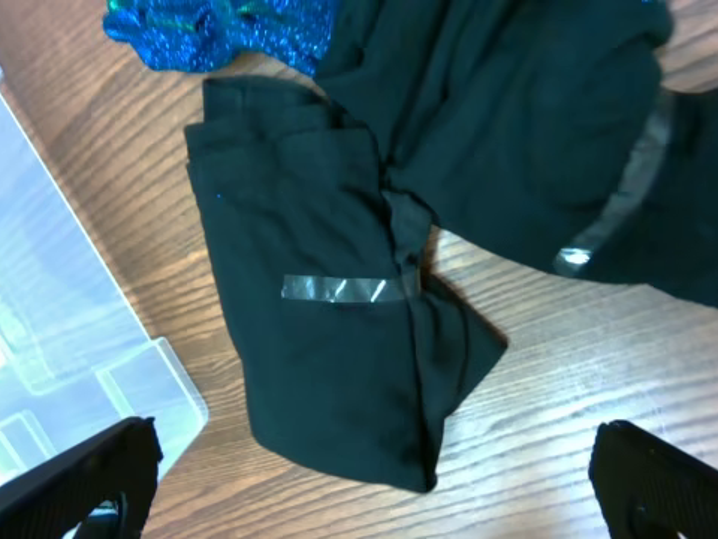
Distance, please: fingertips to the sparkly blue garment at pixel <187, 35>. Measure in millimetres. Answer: 227 mm.
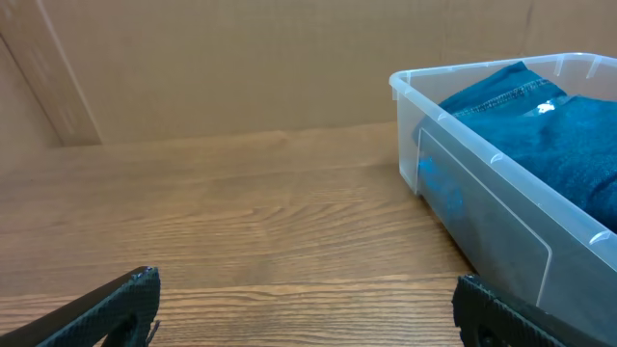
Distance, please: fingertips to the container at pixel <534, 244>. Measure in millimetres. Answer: 175 mm.
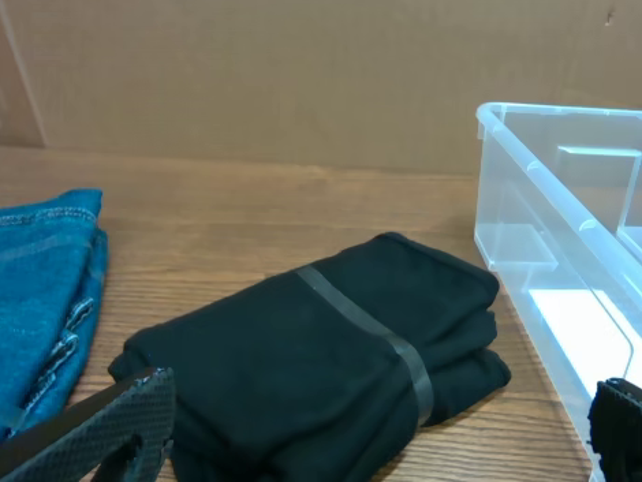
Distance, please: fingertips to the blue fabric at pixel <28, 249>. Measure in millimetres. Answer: 352 mm.
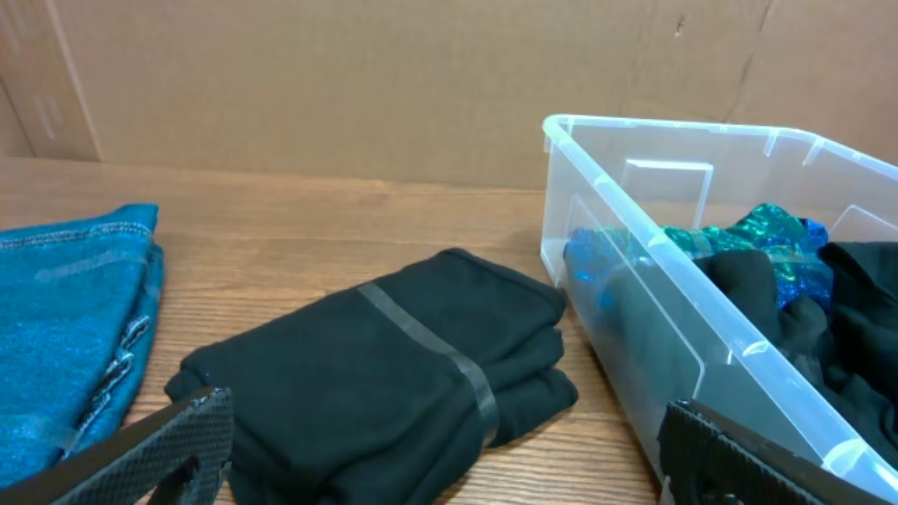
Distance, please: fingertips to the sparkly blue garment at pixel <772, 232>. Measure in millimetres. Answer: 448 mm.
